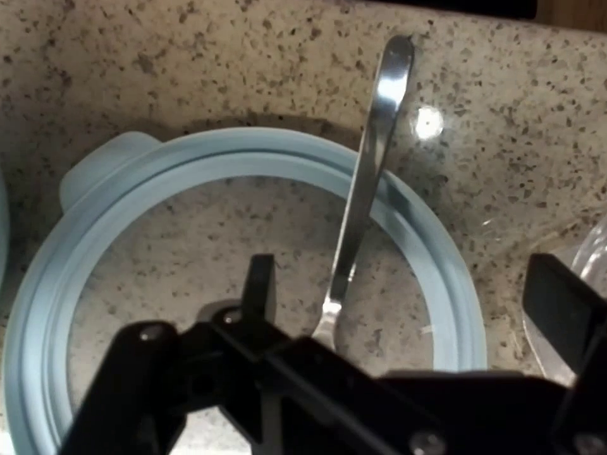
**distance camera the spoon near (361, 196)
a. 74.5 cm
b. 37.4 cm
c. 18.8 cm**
c. 18.8 cm

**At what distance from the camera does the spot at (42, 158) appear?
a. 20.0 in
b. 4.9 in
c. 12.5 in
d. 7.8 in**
d. 7.8 in

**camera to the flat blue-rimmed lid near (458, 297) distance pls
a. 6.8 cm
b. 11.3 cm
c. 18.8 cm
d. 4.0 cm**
c. 18.8 cm

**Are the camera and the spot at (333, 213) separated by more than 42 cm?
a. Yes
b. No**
b. No

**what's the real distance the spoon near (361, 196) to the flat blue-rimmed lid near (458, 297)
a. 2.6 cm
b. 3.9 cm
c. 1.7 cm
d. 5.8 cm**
d. 5.8 cm

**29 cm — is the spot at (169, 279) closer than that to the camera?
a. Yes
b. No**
a. Yes

